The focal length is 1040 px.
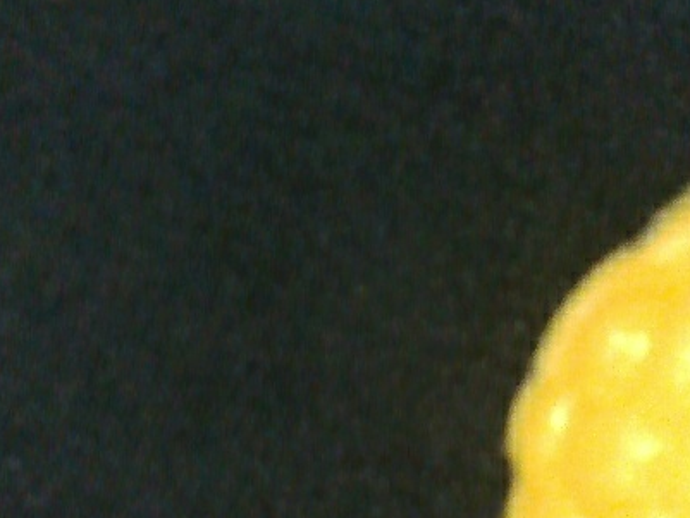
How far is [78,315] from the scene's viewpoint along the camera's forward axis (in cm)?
7.1

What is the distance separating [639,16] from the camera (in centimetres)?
7.0

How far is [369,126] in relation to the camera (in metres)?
0.071

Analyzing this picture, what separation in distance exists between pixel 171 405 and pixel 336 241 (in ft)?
0.051

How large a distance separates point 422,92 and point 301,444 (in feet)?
0.082

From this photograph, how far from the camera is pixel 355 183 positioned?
7.0 cm

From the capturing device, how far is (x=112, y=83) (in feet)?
0.234

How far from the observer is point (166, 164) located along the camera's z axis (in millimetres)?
71

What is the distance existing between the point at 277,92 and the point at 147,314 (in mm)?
17

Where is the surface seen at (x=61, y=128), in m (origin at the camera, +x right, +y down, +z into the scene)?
(-0.019, -0.009, 0.071)

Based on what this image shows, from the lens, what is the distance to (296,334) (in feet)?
0.229

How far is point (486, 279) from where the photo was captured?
0.228 ft

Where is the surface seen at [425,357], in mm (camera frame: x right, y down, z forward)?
(5, 7, 69)

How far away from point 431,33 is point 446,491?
1.20 inches

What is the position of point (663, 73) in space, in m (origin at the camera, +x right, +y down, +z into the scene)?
(0.021, -0.012, 0.070)

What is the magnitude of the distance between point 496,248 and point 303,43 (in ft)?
0.062

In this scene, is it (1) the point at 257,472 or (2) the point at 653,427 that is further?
(1) the point at 257,472

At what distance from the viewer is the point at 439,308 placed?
7.0 cm

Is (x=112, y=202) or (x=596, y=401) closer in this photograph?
(x=596, y=401)

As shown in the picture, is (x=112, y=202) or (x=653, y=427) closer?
(x=653, y=427)
